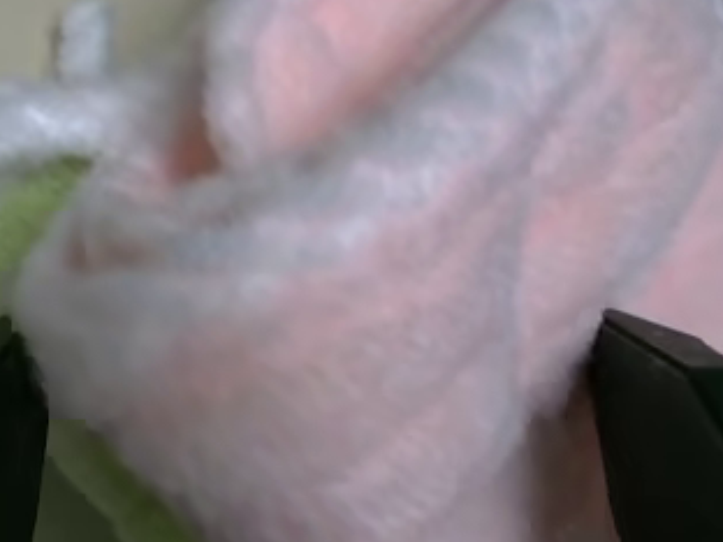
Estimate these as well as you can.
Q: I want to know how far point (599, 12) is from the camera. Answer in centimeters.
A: Looks like 12 cm.
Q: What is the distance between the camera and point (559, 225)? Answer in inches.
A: It's roughly 5 in from the lens.
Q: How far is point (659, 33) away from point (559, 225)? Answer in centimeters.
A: About 3 cm apart.
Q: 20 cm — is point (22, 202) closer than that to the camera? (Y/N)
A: Y
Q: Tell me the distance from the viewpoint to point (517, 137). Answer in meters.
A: 0.11 m, roughly.
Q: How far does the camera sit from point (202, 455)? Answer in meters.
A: Approximately 0.09 m.
